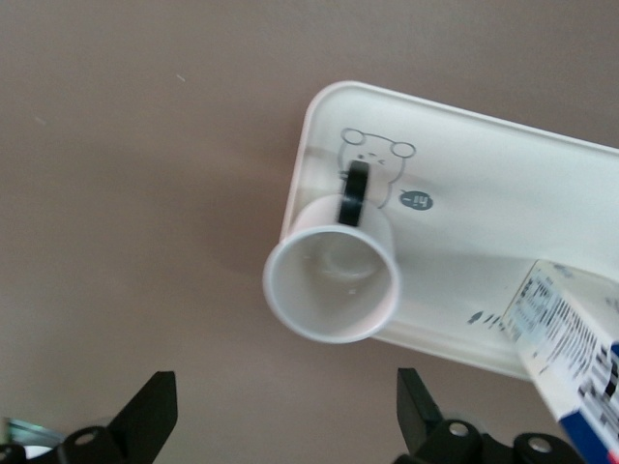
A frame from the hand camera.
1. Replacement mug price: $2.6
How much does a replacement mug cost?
$2.6
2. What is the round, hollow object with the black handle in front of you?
It is a white cup.
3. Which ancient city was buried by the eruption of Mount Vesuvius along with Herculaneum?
Pompeii
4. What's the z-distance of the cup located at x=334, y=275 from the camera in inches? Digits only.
13.8
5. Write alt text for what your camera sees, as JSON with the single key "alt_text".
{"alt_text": "A white cup with a black handle at the edge of a white tray with a cartoon animal drawing, with a printed box at the right and black gripper jaws below."}
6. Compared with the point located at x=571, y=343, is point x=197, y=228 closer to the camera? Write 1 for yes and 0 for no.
0
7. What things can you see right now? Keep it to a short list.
cup, tray, printed box, gripper jaws
